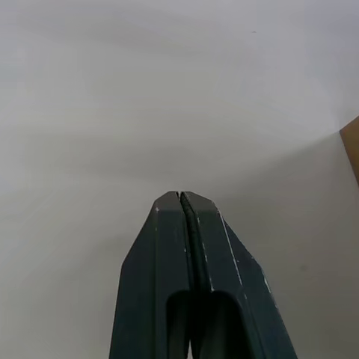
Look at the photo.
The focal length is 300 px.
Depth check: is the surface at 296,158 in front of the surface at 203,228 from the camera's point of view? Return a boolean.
False
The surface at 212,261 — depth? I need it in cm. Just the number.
6.1
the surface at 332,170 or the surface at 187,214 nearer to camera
surface at 187,214
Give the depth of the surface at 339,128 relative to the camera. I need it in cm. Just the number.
14.9
